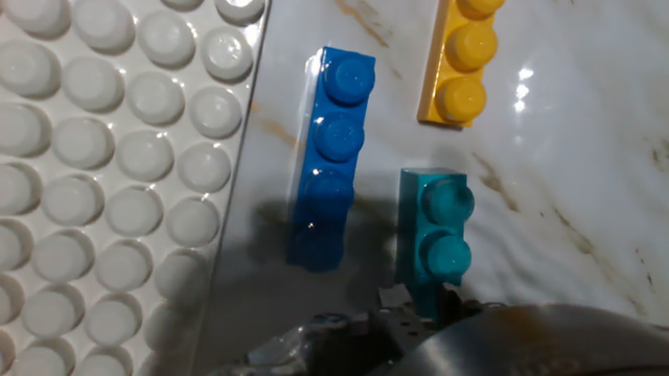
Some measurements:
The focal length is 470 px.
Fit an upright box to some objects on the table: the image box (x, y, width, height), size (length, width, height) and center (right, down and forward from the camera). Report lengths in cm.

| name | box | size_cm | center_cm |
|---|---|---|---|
| blue toy brick | [286, 47, 89, 226] | [12.0, 3.0, 5.6] | [-0.5, -1.7, 28.1] |
| blue toy brick | [396, 168, 79, 148] | [8.8, 3.0, 5.7] | [5.9, 3.2, 29.9] |

